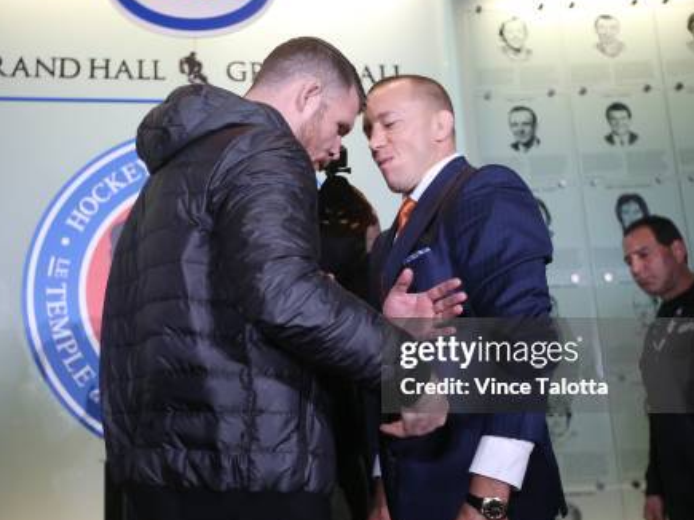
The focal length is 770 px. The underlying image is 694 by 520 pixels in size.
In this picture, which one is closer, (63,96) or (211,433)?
(211,433)

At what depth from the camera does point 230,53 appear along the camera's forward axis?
10.8 ft

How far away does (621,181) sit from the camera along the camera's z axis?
11.4ft

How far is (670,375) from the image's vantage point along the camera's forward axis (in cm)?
298

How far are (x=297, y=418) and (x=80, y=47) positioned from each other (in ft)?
7.96

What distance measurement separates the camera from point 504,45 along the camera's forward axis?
3.55 metres

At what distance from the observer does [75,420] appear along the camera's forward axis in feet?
9.53

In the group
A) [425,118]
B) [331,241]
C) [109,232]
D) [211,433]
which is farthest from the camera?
[109,232]

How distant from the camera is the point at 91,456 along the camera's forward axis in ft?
9.48

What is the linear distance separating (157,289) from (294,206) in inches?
11.6

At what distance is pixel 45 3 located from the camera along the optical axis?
317cm

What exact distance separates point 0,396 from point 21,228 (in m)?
0.66

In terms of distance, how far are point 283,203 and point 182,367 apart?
0.33 metres

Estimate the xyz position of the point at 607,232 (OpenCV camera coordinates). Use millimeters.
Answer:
(1132, -122, 3448)

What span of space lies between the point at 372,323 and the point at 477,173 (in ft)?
1.75

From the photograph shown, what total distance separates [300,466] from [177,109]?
695mm

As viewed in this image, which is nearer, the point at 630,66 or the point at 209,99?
the point at 209,99

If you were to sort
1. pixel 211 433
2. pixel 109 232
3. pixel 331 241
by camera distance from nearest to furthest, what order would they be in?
pixel 211 433 < pixel 331 241 < pixel 109 232

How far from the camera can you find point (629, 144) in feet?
11.5

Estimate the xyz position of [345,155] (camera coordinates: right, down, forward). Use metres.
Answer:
(-0.01, -0.40, 2.96)

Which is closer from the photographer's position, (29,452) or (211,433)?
(211,433)

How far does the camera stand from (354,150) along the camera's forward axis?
3.27m

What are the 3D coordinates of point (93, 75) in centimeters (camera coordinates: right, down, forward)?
(-106, -77, 314)
